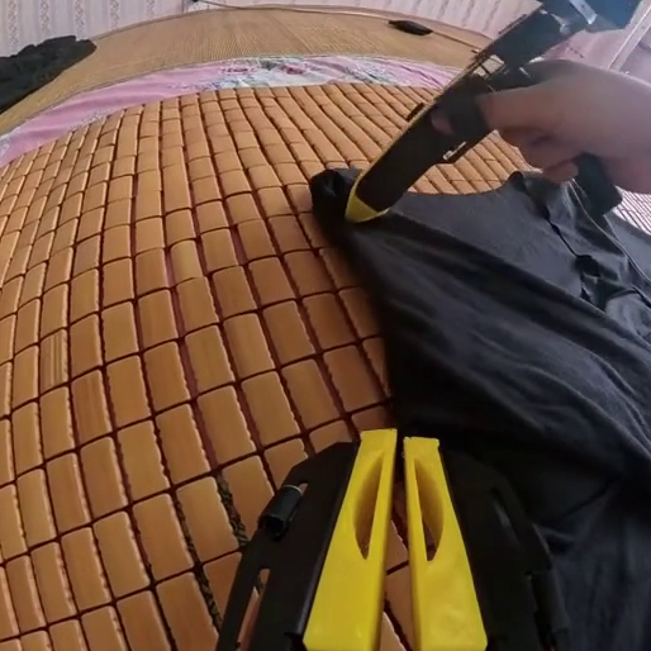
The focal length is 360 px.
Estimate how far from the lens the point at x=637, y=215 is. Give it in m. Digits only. 0.403
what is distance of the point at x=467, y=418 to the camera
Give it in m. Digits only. 0.155
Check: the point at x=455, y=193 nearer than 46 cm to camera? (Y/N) Y.
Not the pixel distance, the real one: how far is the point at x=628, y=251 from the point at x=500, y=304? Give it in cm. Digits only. 25.7
